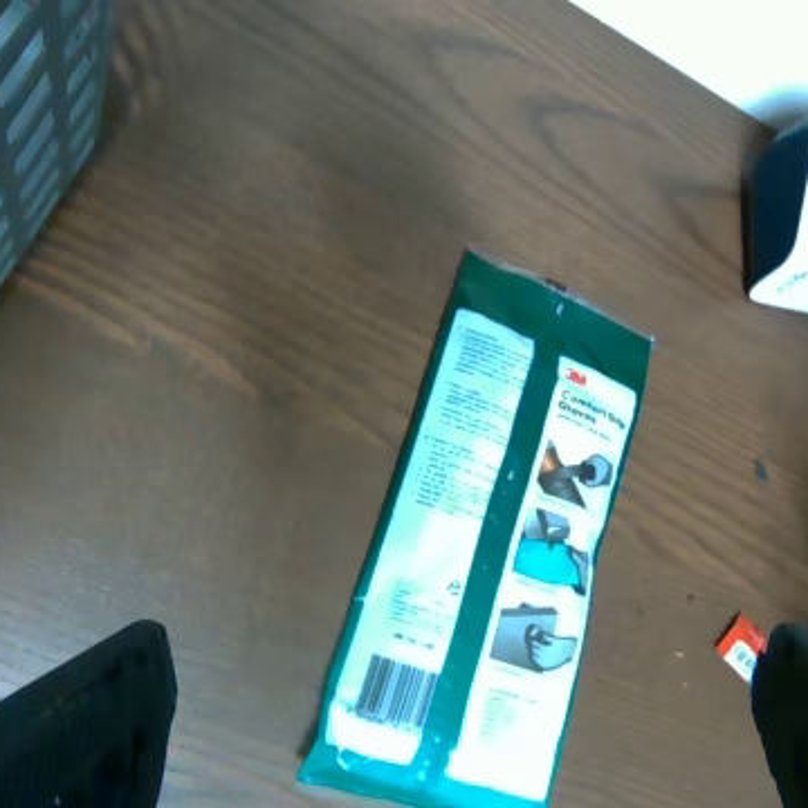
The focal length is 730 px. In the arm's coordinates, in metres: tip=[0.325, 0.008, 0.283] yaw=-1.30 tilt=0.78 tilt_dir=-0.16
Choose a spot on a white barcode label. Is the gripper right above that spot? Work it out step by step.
White barcode label: pixel (396, 694)
Where the gripper would land: (227, 601)
Offset right in the picture ≈ 0.084 m
Offset up in the picture ≈ -0.044 m
Picture right, in the arm's axes = (cos(yaw), sin(yaw)) = (cos(-1.30), sin(-1.30)) = (0.267, -0.964)
Picture up, in the arm's axes = (-sin(yaw), cos(yaw)) = (0.964, 0.267)
Move = offset right · picture right + offset up · picture up = 0.084 · (0.267, -0.964) + (-0.044) · (0.964, 0.267) = (-0.020, -0.093) m
New position = tip + move = (0.325, 0.008) + (-0.020, -0.093) = (0.305, -0.085) m
Length of the move = √((-0.020)² + (-0.093)²) = 0.095 m
Lined up (within 0.02 m)? 0.095 ≥ 0.02, so no
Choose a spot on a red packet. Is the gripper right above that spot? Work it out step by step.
Red packet: pixel (739, 647)
Where the gripper would land: (227, 601)
Offset right in the picture ≈ 0.313 m
Offset up in the picture ≈ -0.027 m
Picture right, in the arm's axes = (cos(yaw), sin(yaw)) = (cos(-1.30), sin(-1.30)) = (0.267, -0.964)
Picture up, in the arm's axes = (-sin(yaw), cos(yaw)) = (0.964, 0.267)
Move = offset right · picture right + offset up · picture up = 0.313 · (0.267, -0.964) + (-0.027) · (0.964, 0.267) = (0.058, -0.309) m
New position = tip + move = (0.325, 0.008) + (0.058, -0.309) = (0.383, -0.301) m
Length of the move = √(0.058² + (-0.309)²) = 0.314 m
Lined up (within 0.02 m)? 0.314 ≥ 0.02, so no
